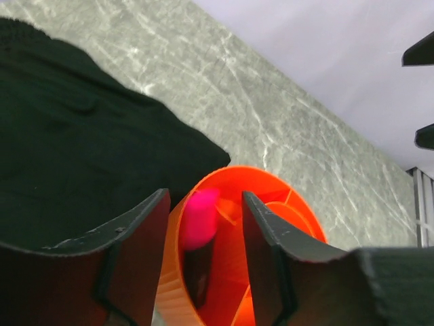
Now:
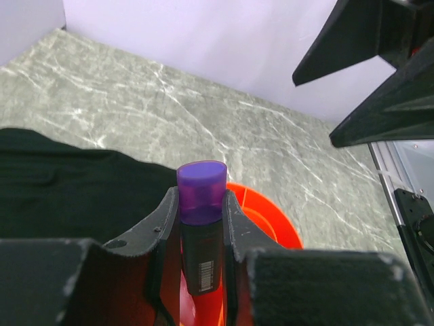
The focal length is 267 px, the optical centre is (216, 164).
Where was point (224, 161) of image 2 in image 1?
[264, 155]
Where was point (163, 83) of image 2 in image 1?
[226, 53]
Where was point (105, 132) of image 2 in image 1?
[154, 81]
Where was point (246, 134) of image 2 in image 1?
[294, 134]
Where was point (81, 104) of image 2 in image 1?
[139, 44]
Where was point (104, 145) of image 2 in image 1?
[149, 93]
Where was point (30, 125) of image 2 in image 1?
[84, 47]
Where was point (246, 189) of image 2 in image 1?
[290, 192]
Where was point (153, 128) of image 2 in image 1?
[204, 94]
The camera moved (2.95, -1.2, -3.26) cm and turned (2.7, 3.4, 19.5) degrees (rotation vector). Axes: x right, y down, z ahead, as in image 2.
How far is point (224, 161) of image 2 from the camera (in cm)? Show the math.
In image 1: (264, 155)
Lens distortion: small
Corrected for the turn = (264, 155) rotated by (-2.7, -3.4, -19.5) degrees = (244, 155)
Shift in x = 244 - 224 = 20 px
Pixels from centre = 244 - 216 = 28 px
Depth = (focal length × move right - pixels from centre × move ahead) / shift = (267 × 2.95 - 28 × (-3.26)) / 20 = (787.65 - (-91.28)) / 20 = 878.93 / 20 = 43.9 cm
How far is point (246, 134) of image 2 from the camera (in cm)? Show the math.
In image 1: (294, 134)
Lens distortion: small
Corrected for the turn = (294, 134) rotated by (-2.7, -3.4, -19.5) degrees = (265, 126)
Shift in x = 265 - 246 = 19 px
Pixels from centre = 265 - 216 = 49 px
Depth = (focal length × move right - pixels from centre × move ahead) / shift = (267 × 2.95 - 49 × (-3.26)) / 19 = (787.65 - (-159.74)) / 19 = 947.39 / 19 = 49.9 cm
